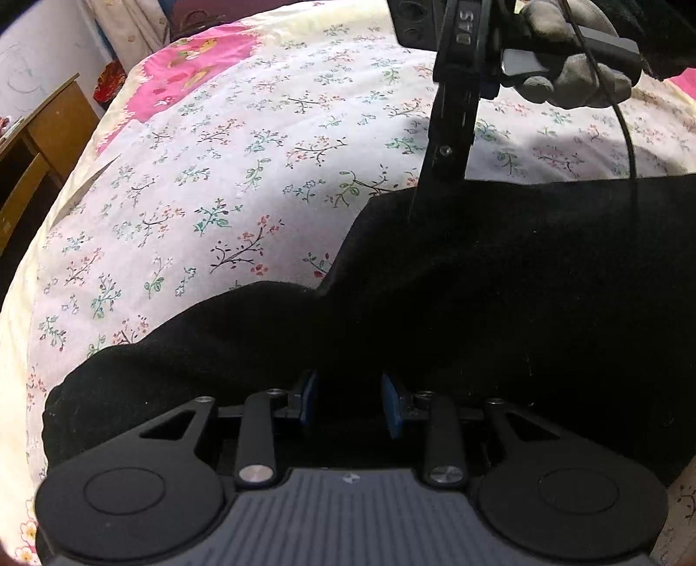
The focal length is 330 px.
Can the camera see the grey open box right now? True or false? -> False
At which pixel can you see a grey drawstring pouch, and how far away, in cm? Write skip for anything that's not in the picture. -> skip
